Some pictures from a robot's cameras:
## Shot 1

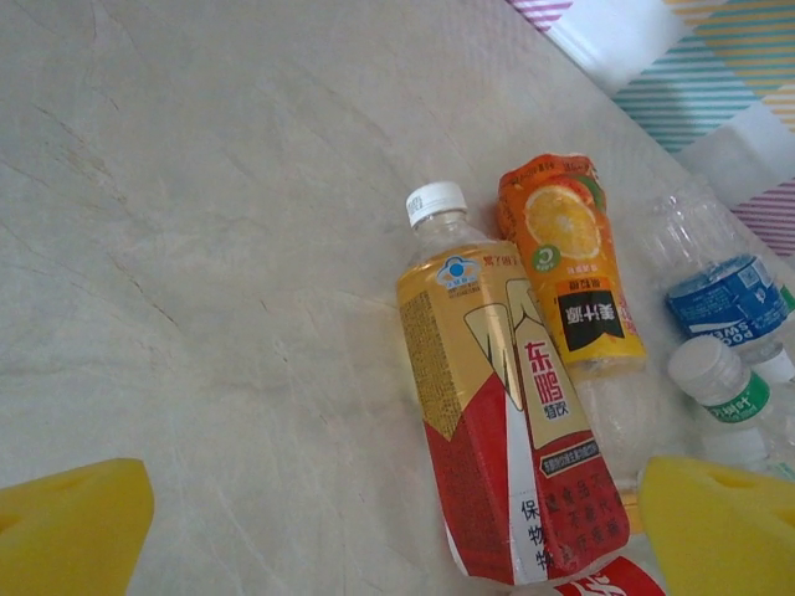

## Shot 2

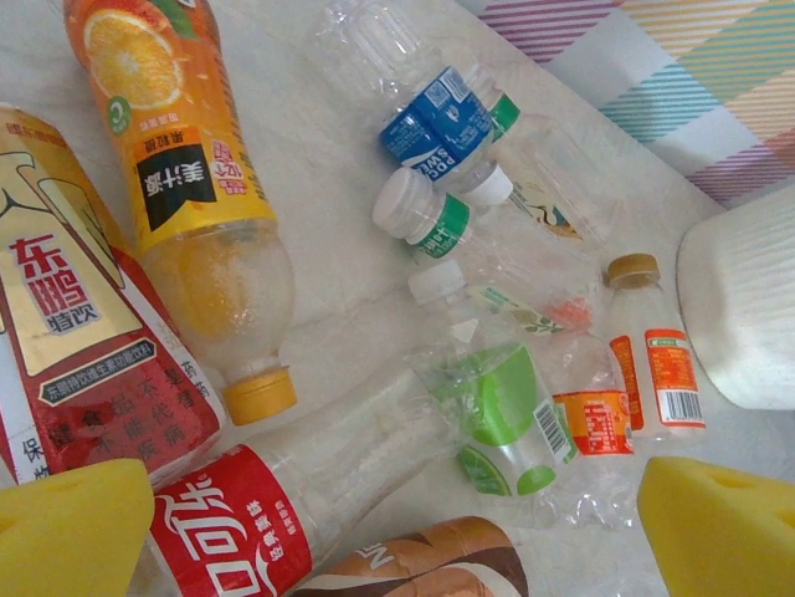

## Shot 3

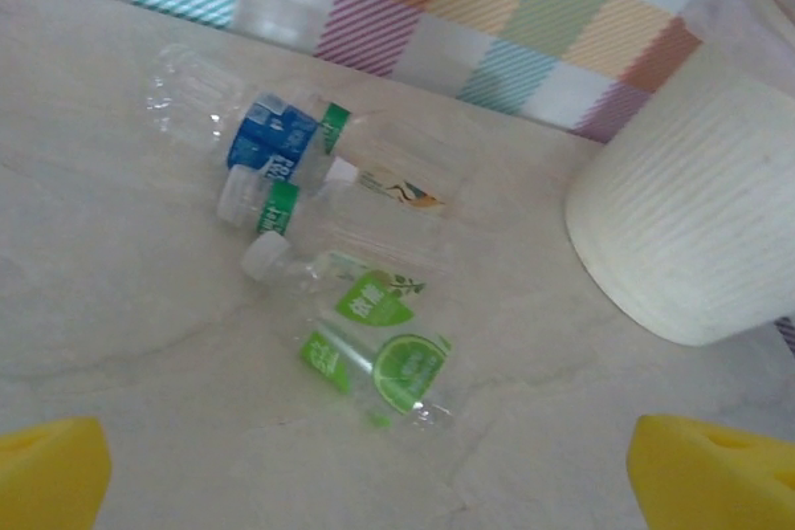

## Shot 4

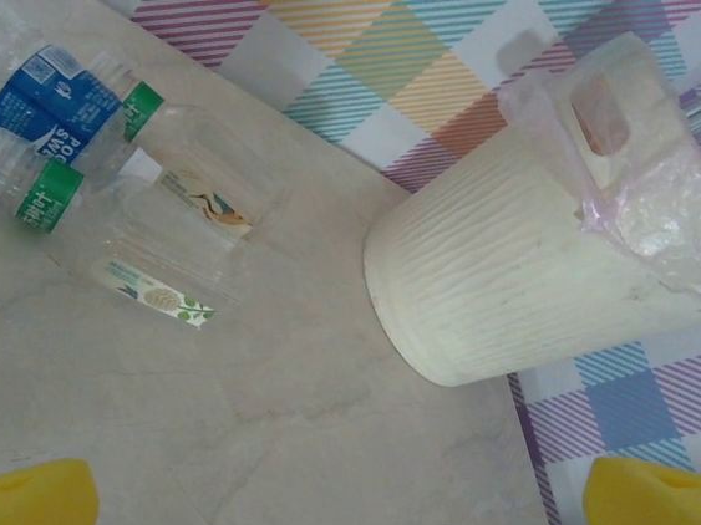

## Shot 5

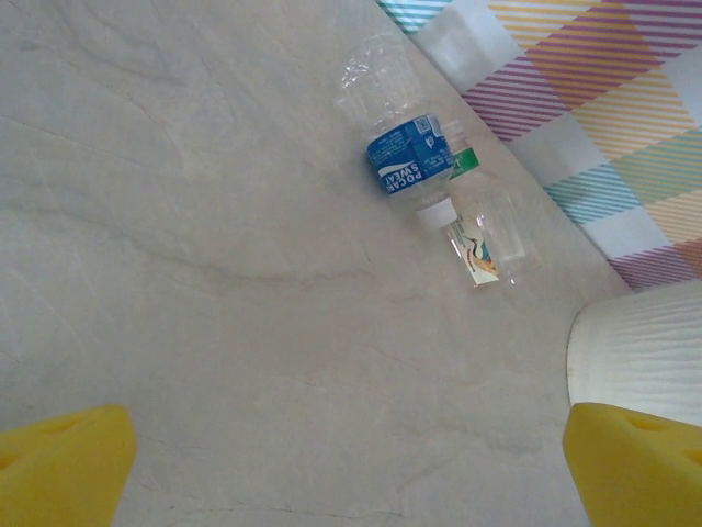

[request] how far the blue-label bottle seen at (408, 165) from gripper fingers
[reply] 27.5 cm
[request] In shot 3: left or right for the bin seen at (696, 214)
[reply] right
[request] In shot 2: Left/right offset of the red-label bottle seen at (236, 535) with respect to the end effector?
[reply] left 5.6 cm
